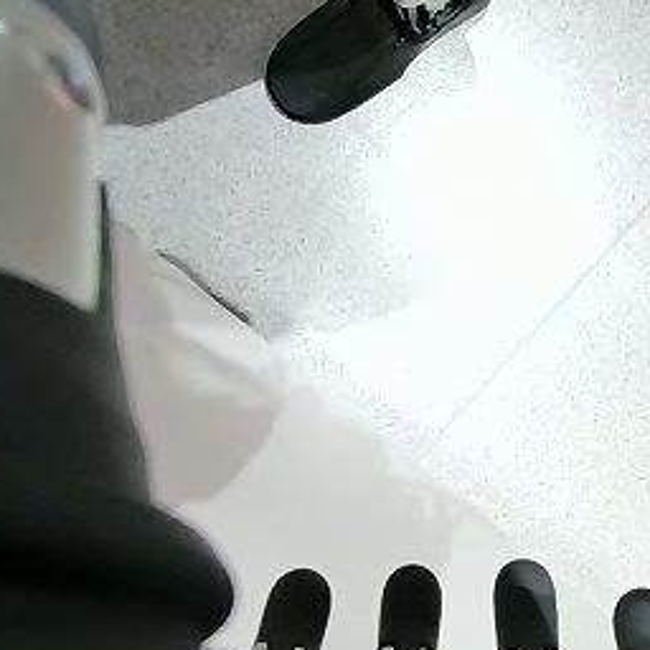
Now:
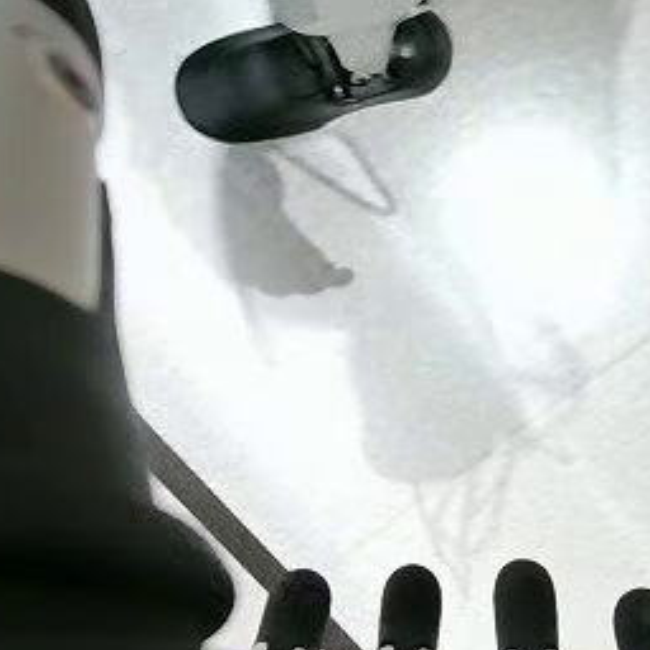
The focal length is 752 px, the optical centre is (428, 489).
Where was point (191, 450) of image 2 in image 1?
[285, 353]
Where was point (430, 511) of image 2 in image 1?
[519, 369]
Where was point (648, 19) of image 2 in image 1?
out of view
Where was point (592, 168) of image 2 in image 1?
out of view
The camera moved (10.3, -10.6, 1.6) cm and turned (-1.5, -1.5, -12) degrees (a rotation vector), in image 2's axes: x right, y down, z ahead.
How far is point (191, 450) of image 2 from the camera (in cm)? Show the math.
In image 1: (285, 353)
Lens distortion: small
With the camera's turn undone = (285, 353) rotated by (1.5, 1.5, 12) degrees = (338, 308)
Shift in x = 338 − 191 = 147 px
Pixels from centre = 338 − 428 = -90 px
Depth = (focal length × move right − pixels from centre × move ahead) / shift = (752 × 10.3 − (-90) × 1.6) / 147 = (7745.6 − (-144)) / 147 = 7889.6 / 147 = 53.7 cm
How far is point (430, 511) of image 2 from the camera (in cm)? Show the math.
In image 1: (519, 369)
Lens distortion: small
With the camera's turn undone = (519, 369) rotated by (1.5, 1.5, 12) degrees = (565, 372)
Shift in y = 372 − 511 = -139 px
Pixels from centre = 372 − 489 = -117 px
Depth = (focal length × move down − pixels from centre × move ahead) / shift = (752 × (-10.6) − (-117) × 1.6) / (-139) = (-7971.2 − (-187.2)) / (-139) = -7784 / (-139) = 56.0 cm
